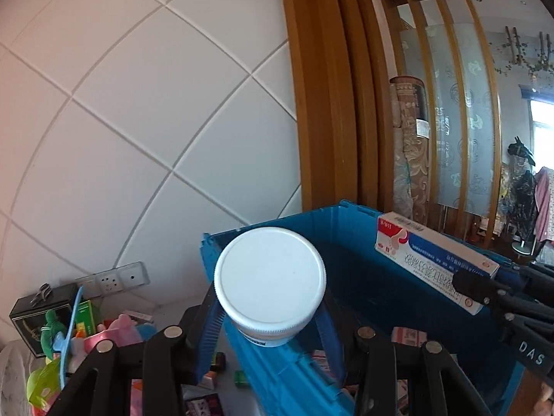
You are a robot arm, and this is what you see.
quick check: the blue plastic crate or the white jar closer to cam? white jar
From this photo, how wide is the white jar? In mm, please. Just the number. 43
